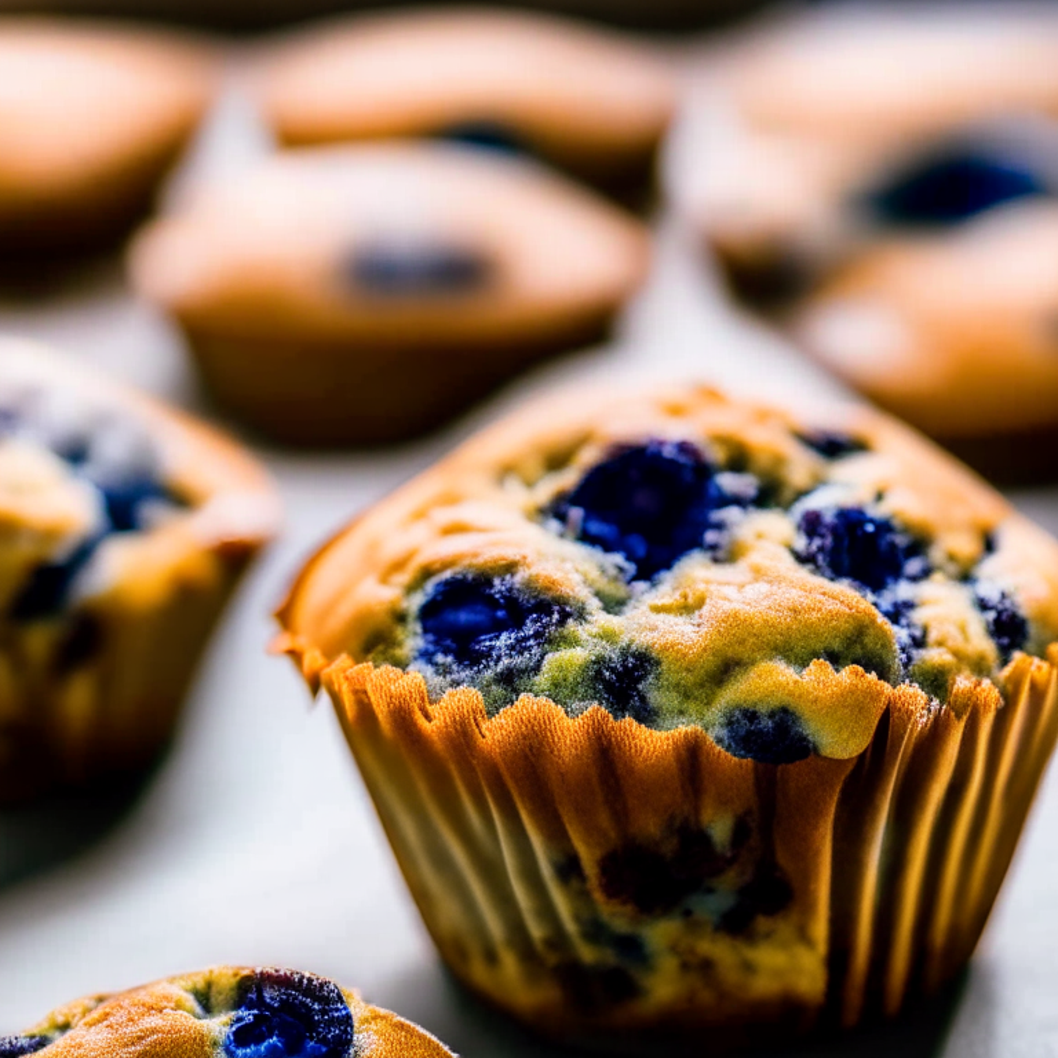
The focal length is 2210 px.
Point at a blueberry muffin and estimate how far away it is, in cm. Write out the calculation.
Position in the image: (385, 284)
Edge pixels: (145, 296), (645, 255)
Size in pixels = sqrt((645 - 145)^2 + (296 - 255)^2) = 502 px
True size: about 6.8 cm
Distance from the camera = focal length * true size / size in pixels = 2210 * 6.8 / 502 = 29.9 cm
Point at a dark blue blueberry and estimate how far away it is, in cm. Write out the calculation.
Position in the image: (649, 504)
Edge pixels: (555, 517), (747, 475)
Size in pixels = sqrt((747 - 555)^2 + (517 - 475)^2) = 197 px
True size: about 1.8 cm
Distance from the camera = focal length * true size / size in pixels = 2210 * 1.8 / 197 = 20.2 cm
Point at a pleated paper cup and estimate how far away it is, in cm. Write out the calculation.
Position in the image: (696, 850)
Edge pixels: (393, 845), (1010, 856)
Size in pixels = sqrt((1010 - 393)^2 + (856 - 845)^2) = 617 px
True size: about 5.4 cm
Distance from the camera = focal length * true size / size in pixels = 2210 * 5.4 / 617 = 19.3 cm
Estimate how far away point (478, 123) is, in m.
0.341
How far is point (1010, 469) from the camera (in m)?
0.283
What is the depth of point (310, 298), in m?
0.291
